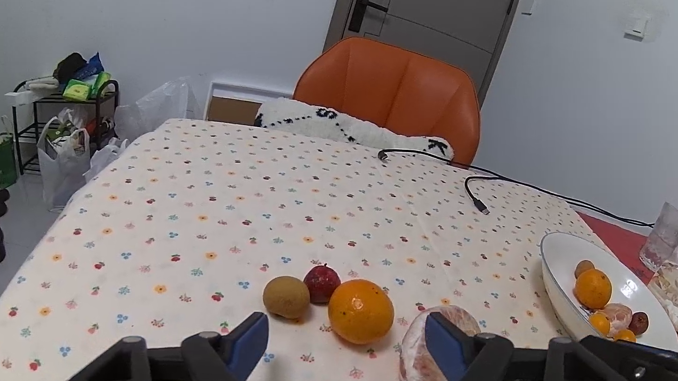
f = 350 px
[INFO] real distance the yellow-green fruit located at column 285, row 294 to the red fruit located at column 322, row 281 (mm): 29
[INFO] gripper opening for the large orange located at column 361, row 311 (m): 0.04
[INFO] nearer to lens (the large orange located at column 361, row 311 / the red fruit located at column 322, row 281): large orange
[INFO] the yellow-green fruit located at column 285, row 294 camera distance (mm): 197
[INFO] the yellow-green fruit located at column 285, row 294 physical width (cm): 3
